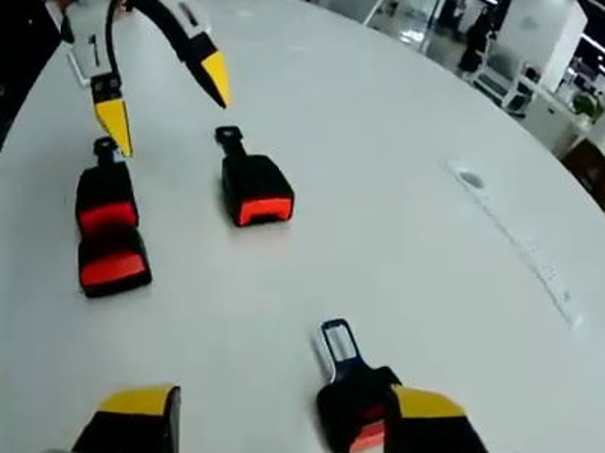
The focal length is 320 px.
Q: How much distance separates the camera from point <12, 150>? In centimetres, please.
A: Point <12, 150> sits about 26.4cm away.
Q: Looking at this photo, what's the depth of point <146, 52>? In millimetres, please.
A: Somewhere near 518mm.
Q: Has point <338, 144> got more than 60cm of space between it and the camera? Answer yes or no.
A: No
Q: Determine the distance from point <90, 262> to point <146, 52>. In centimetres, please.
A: Looks like 53.6cm.
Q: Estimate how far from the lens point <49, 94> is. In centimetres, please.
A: Looks like 36.2cm.
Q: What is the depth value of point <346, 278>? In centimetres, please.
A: It's roughly 24.3cm from the lens.
